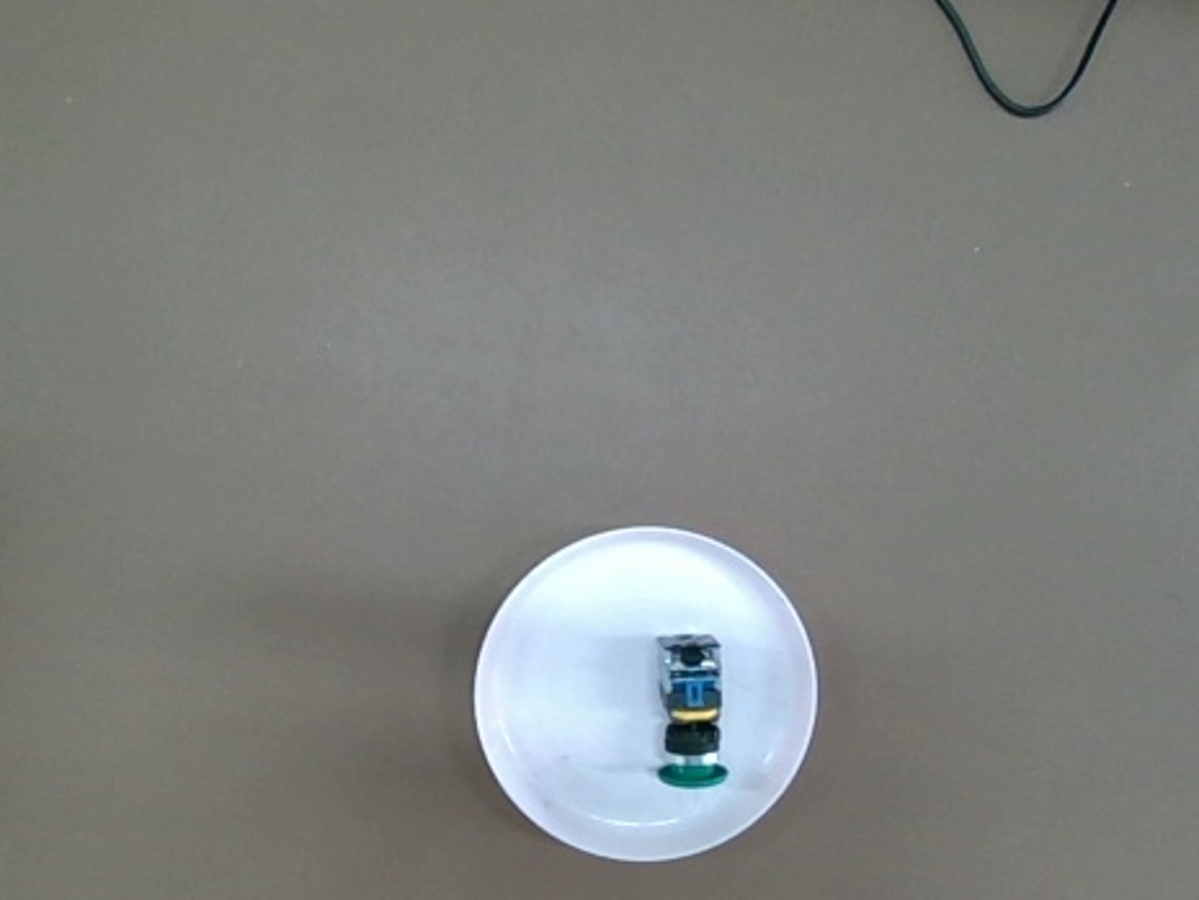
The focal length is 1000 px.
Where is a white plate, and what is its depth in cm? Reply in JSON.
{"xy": [565, 702], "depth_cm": 55.4}
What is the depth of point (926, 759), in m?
0.561
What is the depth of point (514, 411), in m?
0.541
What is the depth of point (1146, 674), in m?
0.553
